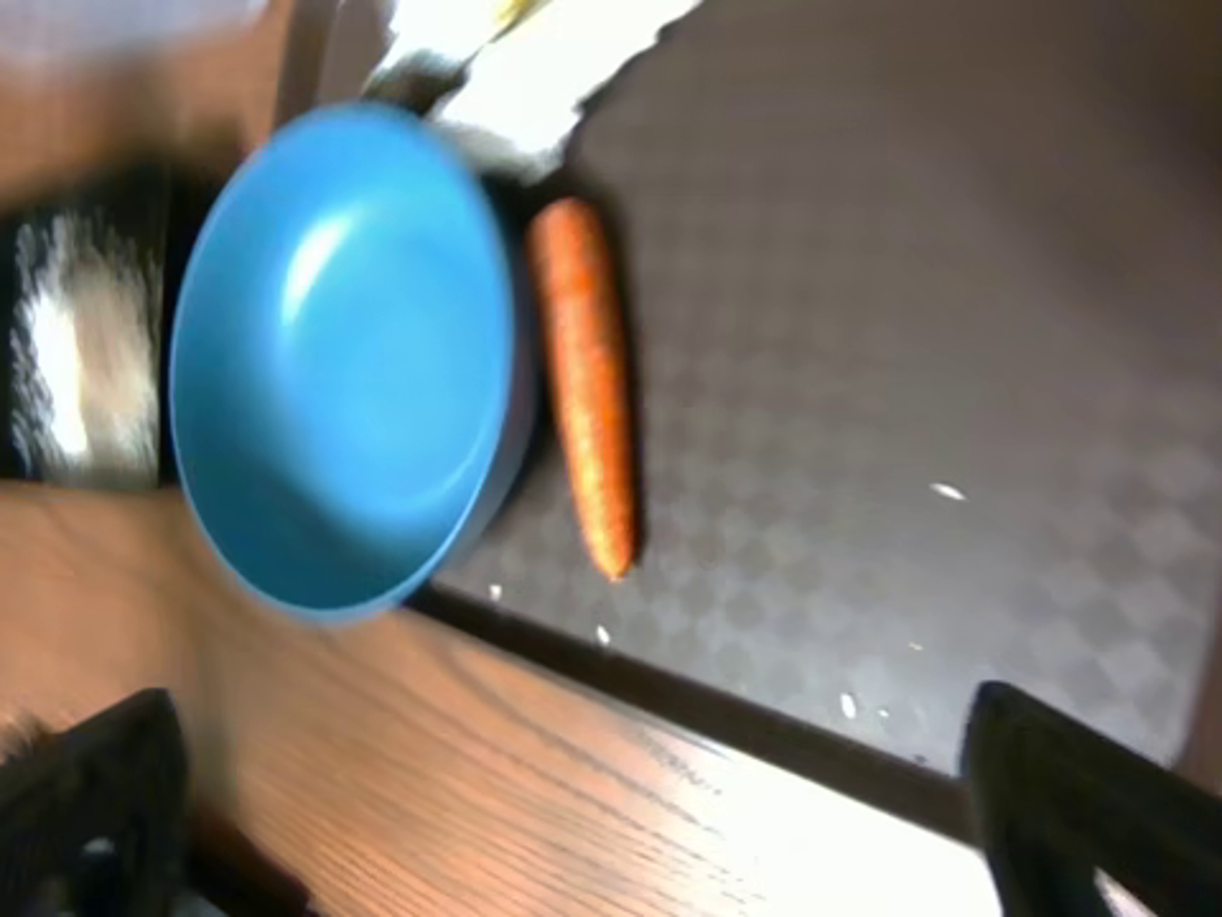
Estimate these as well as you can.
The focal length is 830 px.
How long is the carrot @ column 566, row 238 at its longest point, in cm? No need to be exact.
around 14 cm
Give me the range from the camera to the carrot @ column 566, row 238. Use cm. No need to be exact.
around 29 cm
